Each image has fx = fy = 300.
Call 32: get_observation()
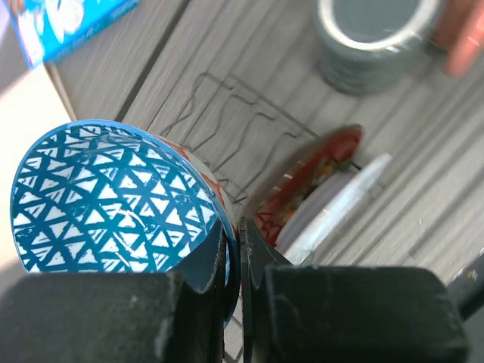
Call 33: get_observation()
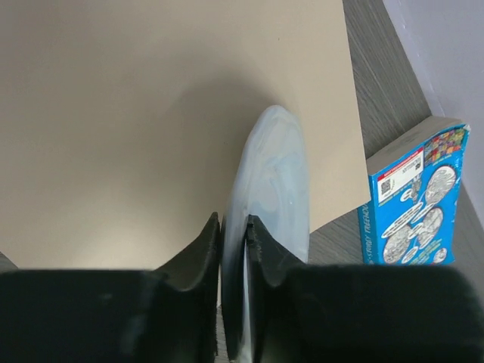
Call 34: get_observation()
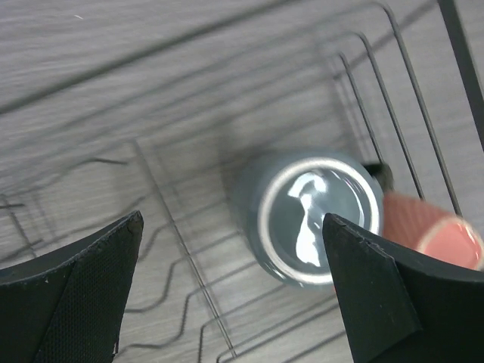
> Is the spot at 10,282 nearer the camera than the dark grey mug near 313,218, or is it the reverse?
the spot at 10,282
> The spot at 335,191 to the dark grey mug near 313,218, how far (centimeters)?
~2.0 cm
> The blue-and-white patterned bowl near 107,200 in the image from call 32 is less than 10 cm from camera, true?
no
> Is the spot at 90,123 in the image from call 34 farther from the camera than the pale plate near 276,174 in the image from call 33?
yes
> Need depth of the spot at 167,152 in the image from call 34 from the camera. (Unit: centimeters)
~26.1 cm
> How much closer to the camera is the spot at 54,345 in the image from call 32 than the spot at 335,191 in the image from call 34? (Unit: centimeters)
13.9 cm
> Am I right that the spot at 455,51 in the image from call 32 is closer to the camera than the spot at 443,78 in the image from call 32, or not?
yes
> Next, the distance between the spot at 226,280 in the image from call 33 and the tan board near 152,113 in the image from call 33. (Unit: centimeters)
~9.5 cm
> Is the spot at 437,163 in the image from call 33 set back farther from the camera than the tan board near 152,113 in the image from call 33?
yes
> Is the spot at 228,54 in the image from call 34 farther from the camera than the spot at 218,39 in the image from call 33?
yes
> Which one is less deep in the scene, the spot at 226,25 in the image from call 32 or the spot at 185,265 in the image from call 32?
the spot at 185,265 in the image from call 32
